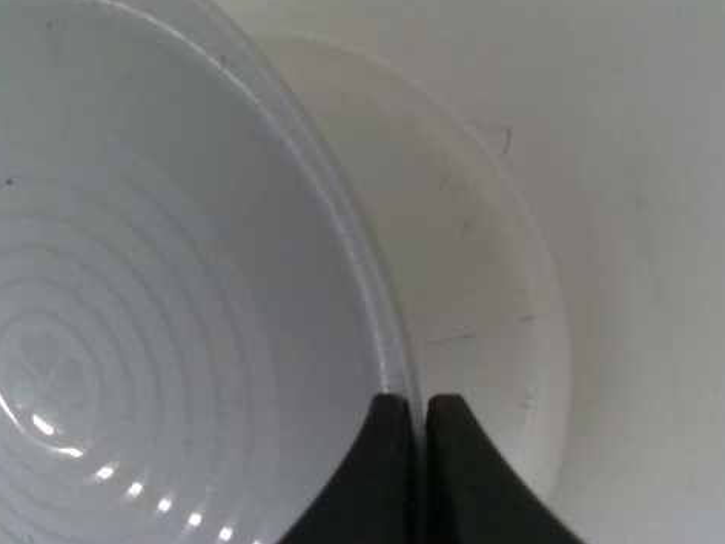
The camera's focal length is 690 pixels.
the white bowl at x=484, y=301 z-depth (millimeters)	188
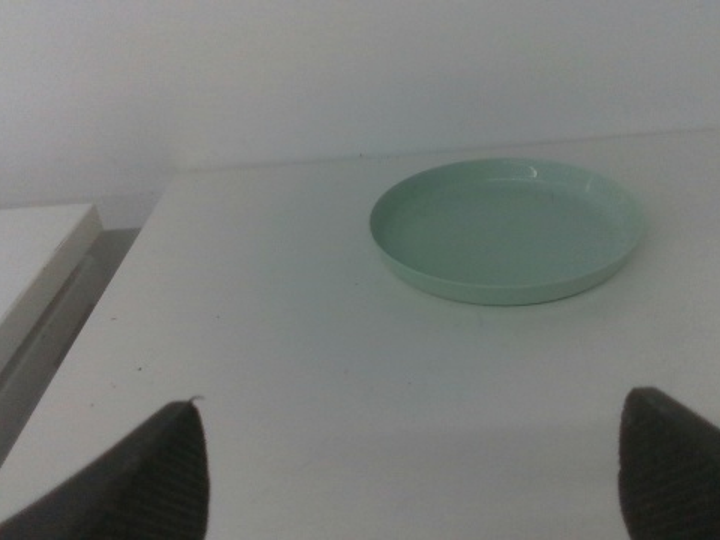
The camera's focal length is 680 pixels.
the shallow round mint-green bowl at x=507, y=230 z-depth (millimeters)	477
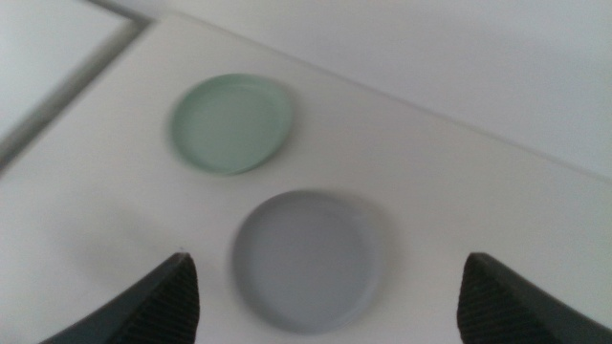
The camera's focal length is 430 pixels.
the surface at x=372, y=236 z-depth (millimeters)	531
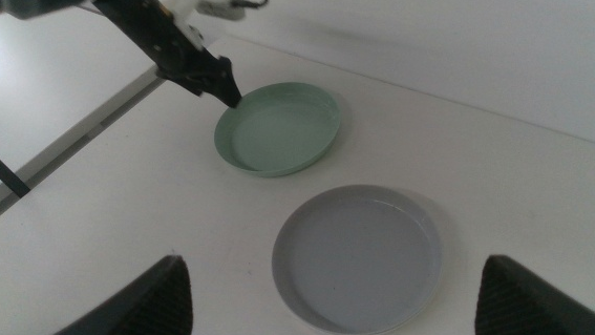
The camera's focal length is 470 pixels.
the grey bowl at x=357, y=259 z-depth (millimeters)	521
